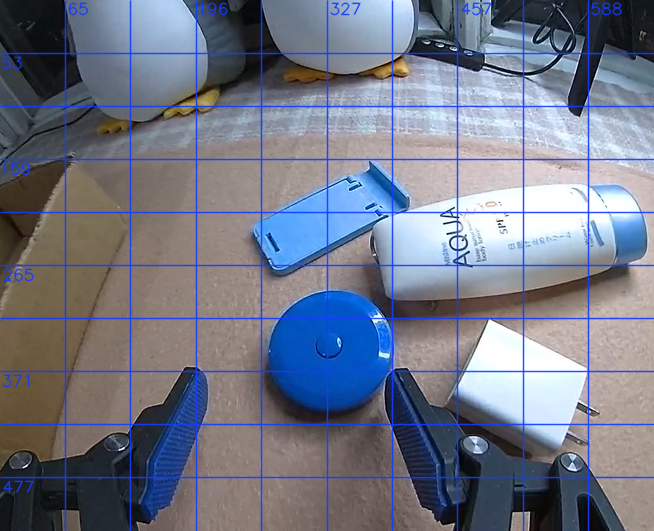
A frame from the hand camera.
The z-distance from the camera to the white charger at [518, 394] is 10 cm.
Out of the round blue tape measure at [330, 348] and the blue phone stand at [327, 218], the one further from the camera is the blue phone stand.
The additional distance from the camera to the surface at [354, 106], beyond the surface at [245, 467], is 12 cm.
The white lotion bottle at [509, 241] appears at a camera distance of 13 cm.
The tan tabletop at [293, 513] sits 11 cm from the camera.
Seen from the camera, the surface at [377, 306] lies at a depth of 15 cm.
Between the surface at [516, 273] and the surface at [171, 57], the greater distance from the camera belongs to the surface at [171, 57].
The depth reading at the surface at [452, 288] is 13 cm.
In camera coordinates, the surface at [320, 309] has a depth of 14 cm.
